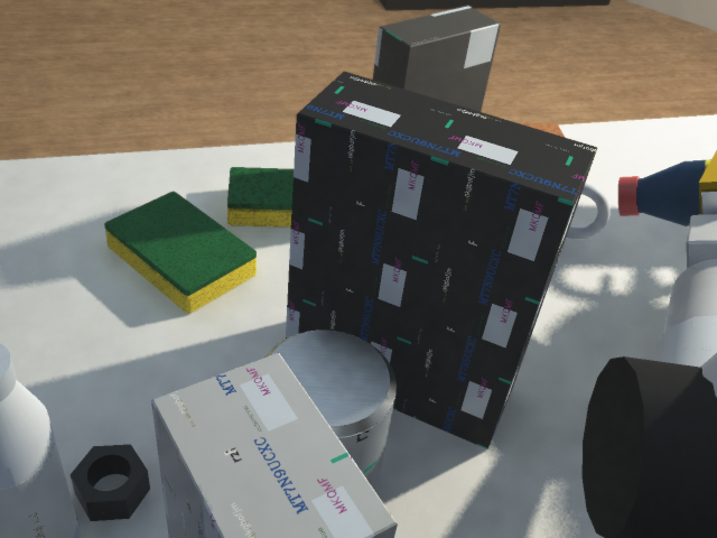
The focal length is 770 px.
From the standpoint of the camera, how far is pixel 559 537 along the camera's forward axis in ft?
1.549

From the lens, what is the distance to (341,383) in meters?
0.403

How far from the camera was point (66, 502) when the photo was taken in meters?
0.407

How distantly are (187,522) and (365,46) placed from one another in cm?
227.1

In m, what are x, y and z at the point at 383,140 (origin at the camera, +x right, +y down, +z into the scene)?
(0.013, -0.068, 0.407)

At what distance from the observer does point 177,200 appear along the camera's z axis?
645 mm

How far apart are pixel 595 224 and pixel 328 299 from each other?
27.5 cm

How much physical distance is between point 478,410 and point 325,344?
130mm

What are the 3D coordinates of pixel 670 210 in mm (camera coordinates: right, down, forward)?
(225, -42, 562)

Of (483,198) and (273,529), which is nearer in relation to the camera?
(273,529)

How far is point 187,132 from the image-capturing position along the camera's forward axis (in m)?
1.975

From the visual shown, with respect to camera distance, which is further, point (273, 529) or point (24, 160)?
point (24, 160)

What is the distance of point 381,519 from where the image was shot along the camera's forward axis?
0.948 ft

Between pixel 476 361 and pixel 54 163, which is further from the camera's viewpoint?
pixel 54 163

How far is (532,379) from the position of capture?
0.567 m

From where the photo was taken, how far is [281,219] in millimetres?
664

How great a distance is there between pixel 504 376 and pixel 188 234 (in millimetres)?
282
